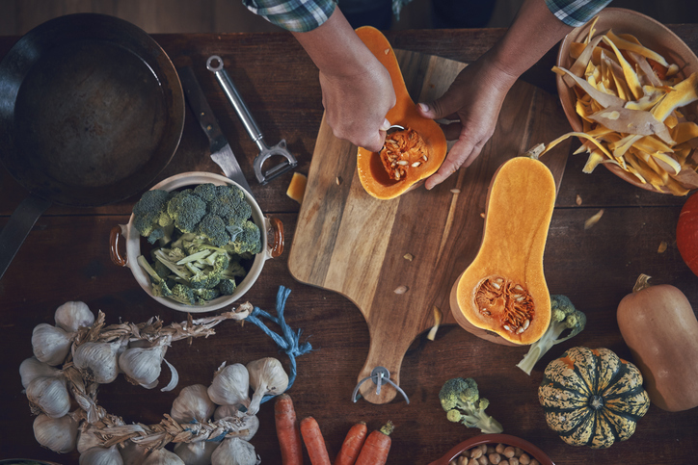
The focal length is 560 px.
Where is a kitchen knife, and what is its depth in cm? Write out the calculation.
Location: (211, 128)
Edges: (180, 67), (251, 194)
Size in the image = sqrt((251 - 180)^2 + (194 - 67)^2) = 145 px
Actual size ≈ 18.7 cm
Distance from the camera = focal length * actual size / size in the image = 560 * 18.7 / 145 = 72.2 cm
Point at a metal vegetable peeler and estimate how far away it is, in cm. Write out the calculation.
Location: (252, 127)
Edges: (210, 56), (281, 174)
Size in the image = sqrt((281 - 210)^2 + (174 - 56)^2) = 138 px
Actual size ≈ 17.9 cm
Distance from the camera = focal length * actual size / size in the image = 560 * 17.9 / 138 = 72.6 cm
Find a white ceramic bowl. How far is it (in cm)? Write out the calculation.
Location: (184, 181)
Edges: (111, 250), (282, 237)
Size in the image = sqrt((282 - 111)^2 + (250 - 237)^2) = 171 px
Actual size ≈ 20.6 cm
Distance from the camera = focal length * actual size / size in the image = 560 * 20.6 / 171 = 67.5 cm
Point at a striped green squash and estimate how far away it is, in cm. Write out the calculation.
Location: (592, 397)
Edges: (541, 381), (646, 412)
Size in the image = sqrt((646 - 541)^2 + (412 - 381)^2) = 109 px
Actual size ≈ 13.6 cm
Distance from the camera = focal length * actual size / size in the image = 560 * 13.6 / 109 = 69.9 cm
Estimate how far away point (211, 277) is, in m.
0.656
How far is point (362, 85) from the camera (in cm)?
57.4
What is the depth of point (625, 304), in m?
0.731
